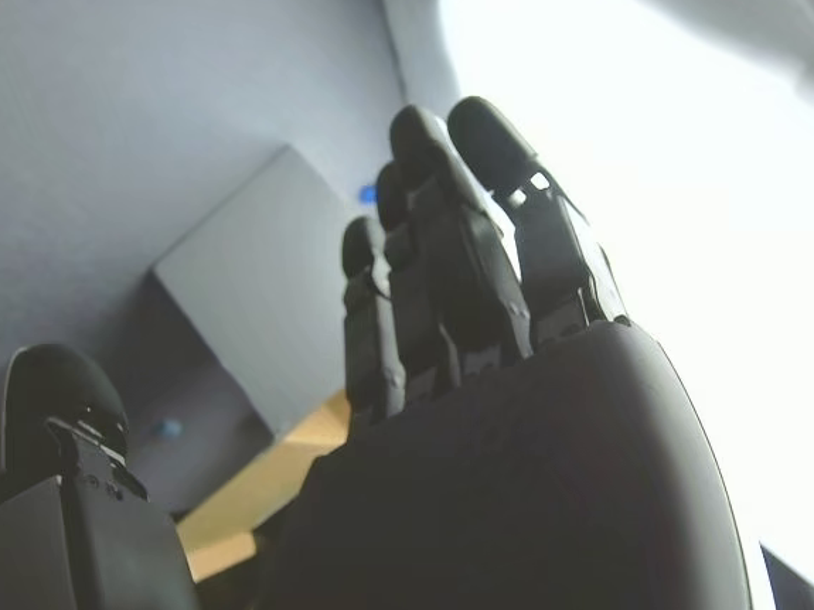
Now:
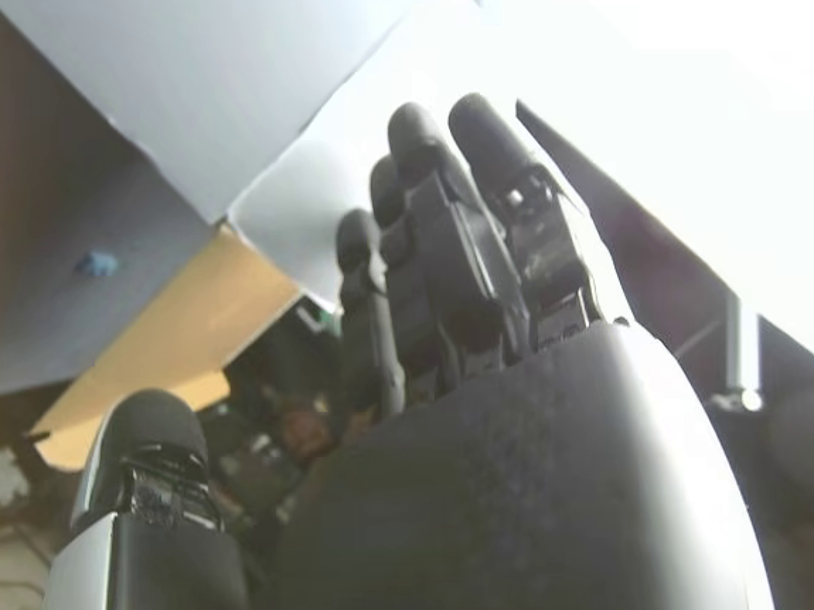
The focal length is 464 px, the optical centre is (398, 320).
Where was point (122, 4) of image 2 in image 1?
[241, 295]
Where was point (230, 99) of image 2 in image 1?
[297, 357]
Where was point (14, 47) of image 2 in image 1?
[162, 298]
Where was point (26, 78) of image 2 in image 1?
[163, 314]
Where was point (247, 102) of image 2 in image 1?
[307, 360]
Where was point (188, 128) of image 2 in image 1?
[270, 372]
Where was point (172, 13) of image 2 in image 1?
[270, 304]
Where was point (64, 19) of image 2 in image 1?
[205, 299]
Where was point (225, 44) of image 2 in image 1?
[299, 325]
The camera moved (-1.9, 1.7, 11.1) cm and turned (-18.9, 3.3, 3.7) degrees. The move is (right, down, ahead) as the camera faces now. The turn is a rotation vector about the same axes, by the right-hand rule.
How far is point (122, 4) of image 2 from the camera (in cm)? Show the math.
Same point in image 1: (241, 295)
Lens distortion: small
Without the rotation = (241, 295) rotated by (18.9, -3.3, -3.7) degrees = (191, 143)
Shift in y = 143 - 4 = 139 px
Pixels from centre = 143 - 320 = -177 px
Depth = (focal length * move down - pixels from centre * move ahead) / shift = (464 * 1.7 - (-177) * 11.1) / 139 = (788.8 - (-1964.7)) / 139 = 2753.5 / 139 = 19.8 cm
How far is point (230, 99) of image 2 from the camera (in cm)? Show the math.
Same point in image 1: (297, 357)
Lens distortion: small
Without the rotation = (297, 357) rotated by (18.9, -3.3, -3.7) degrees = (263, 209)
Shift in y = 209 - 99 = 110 px
Pixels from centre = 209 - 320 = -111 px
Depth = (focal length * move down - pixels from centre * move ahead) / shift = (464 * 1.7 - (-111) * 11.1) / 110 = (788.8 - (-1232.1)) / 110 = 2020.9 / 110 = 18.4 cm
